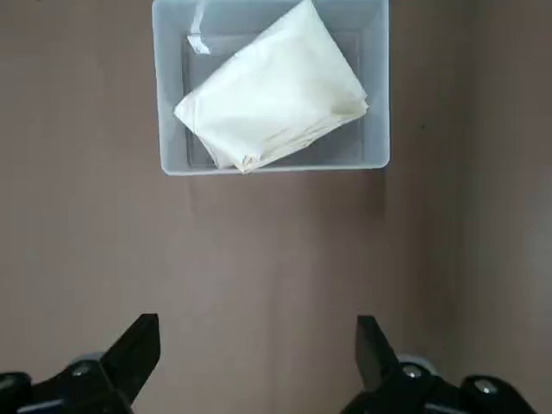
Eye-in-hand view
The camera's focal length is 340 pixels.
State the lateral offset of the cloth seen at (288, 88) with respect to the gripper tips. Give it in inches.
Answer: 0.7 in to the right
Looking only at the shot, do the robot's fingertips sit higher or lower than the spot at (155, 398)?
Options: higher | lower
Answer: higher
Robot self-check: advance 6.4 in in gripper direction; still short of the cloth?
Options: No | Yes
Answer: Yes
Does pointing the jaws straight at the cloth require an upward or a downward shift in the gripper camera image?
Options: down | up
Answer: up
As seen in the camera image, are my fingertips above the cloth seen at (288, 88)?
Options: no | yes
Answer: no
